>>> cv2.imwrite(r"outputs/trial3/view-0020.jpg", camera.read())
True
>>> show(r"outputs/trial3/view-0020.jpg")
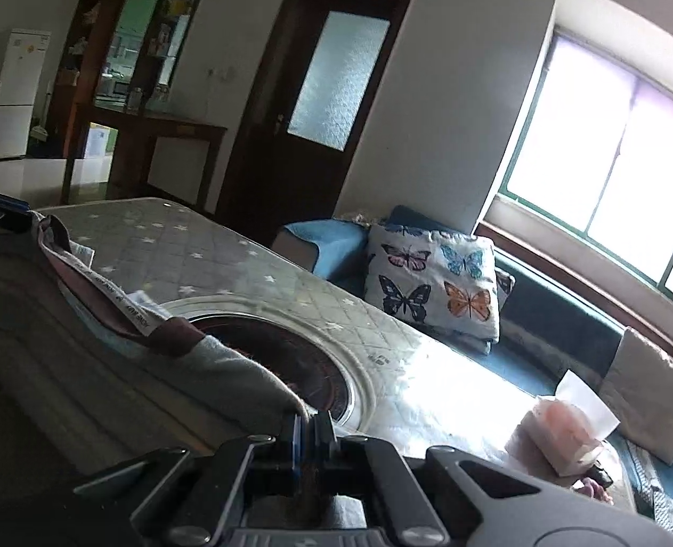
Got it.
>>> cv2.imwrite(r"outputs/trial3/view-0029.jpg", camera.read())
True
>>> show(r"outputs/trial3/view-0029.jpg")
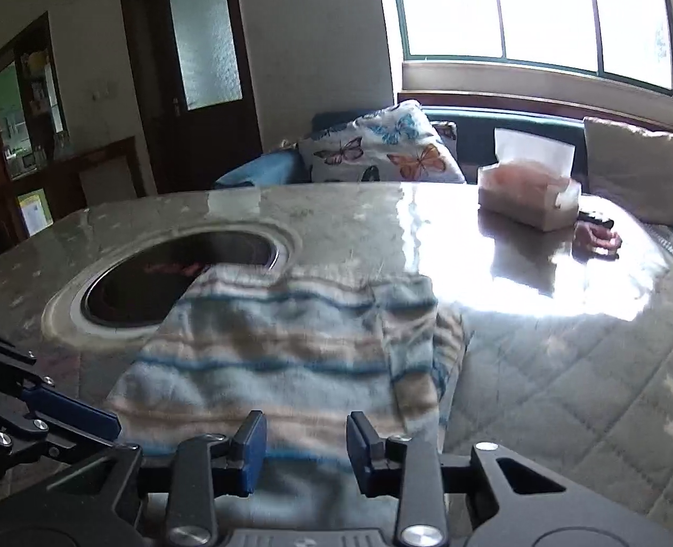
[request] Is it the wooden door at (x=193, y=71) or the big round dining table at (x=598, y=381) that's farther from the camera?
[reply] The wooden door.
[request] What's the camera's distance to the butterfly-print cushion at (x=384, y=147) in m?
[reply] 1.62 m.
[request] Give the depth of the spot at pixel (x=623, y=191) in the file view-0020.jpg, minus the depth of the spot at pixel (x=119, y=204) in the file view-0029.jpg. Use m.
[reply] 1.38 m.
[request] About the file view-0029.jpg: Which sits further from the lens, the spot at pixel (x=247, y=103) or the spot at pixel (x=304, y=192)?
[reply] The spot at pixel (x=247, y=103).
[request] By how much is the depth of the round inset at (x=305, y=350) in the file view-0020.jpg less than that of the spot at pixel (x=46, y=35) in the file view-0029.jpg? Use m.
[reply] 1.66 m.
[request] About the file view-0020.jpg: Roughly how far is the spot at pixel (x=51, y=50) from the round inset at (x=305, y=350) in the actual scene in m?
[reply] 4.96 m.
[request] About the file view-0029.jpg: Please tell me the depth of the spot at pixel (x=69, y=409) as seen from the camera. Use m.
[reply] 0.16 m.
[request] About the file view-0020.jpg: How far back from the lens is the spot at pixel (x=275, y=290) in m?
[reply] 0.68 m.
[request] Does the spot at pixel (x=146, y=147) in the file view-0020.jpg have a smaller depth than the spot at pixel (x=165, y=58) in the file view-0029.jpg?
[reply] No.
